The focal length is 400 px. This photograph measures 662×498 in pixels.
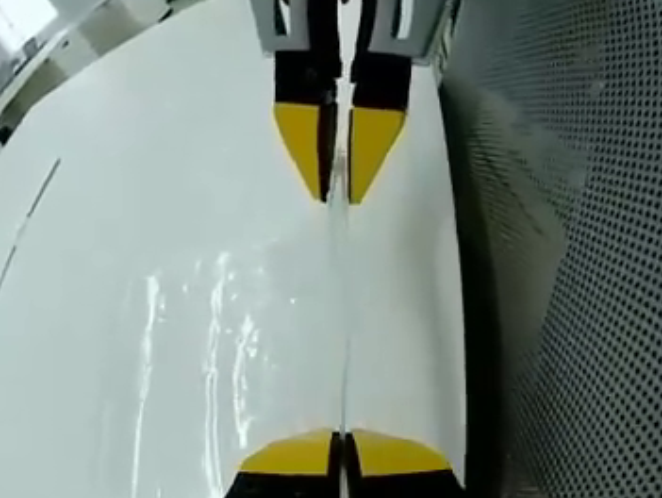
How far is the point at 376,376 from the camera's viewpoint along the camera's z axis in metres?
0.191

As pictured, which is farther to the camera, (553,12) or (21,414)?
(21,414)

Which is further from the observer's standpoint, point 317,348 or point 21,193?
point 21,193

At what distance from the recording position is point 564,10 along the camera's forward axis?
13.6 cm

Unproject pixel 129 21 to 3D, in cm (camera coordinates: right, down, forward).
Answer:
(-201.7, -225.2, 313.0)

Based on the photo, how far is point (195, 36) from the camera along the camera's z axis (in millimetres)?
579

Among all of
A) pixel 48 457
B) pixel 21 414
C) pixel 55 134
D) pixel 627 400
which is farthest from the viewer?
pixel 55 134

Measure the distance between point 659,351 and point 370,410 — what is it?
0.434 ft

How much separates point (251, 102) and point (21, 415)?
38.6 cm

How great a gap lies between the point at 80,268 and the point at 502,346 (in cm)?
37.0

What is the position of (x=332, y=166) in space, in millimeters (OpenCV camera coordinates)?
(1, -37, 179)

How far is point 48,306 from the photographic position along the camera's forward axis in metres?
0.332

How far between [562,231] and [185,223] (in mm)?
269

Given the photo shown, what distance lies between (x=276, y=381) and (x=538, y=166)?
177 mm

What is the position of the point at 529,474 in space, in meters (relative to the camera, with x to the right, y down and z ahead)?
(0.088, 0.100, 0.141)

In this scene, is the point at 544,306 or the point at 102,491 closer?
the point at 544,306

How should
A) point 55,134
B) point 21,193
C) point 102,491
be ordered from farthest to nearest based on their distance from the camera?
1. point 55,134
2. point 21,193
3. point 102,491

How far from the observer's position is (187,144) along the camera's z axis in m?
0.376

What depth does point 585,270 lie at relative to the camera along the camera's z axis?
137 mm

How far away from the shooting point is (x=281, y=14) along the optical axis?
144 millimetres

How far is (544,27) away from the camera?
0.506 feet

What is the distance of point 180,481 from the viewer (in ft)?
0.632

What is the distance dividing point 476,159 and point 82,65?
324.2 centimetres
